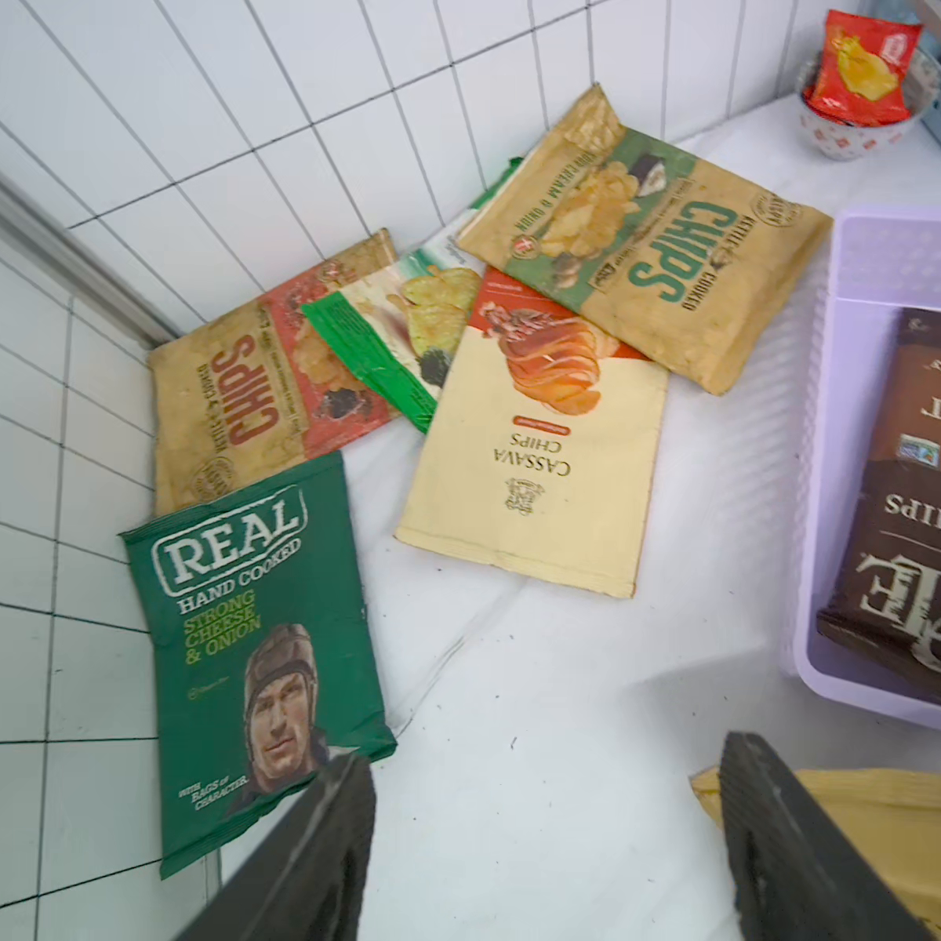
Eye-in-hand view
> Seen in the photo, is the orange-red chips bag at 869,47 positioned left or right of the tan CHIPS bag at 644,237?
right
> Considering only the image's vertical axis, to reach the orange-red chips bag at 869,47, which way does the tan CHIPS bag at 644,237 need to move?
up
